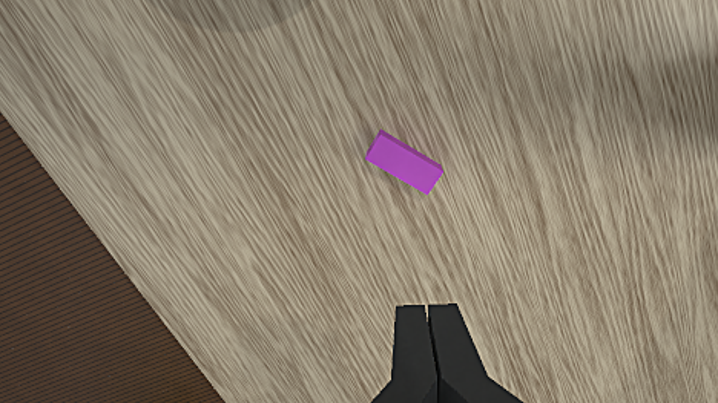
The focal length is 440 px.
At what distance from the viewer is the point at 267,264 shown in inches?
16.03

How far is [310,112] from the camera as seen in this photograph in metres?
0.352

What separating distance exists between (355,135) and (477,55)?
112 millimetres

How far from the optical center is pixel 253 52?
1.105ft

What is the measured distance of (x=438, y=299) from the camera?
16.30 inches

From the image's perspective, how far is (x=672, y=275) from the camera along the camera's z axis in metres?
0.393

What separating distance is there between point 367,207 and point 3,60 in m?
0.303

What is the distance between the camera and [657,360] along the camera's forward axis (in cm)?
43.1

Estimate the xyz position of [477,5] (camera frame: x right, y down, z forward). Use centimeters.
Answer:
(8.7, -14.2, 31.7)

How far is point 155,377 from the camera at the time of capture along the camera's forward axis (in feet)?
4.918

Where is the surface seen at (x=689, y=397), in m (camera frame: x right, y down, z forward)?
(0.351, 0.208, 0.447)

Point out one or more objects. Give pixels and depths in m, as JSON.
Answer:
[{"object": "block", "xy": [404, 161], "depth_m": 0.344}]

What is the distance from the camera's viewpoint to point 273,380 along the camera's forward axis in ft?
1.511

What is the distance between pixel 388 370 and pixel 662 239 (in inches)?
11.26

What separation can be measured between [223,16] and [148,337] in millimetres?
1377
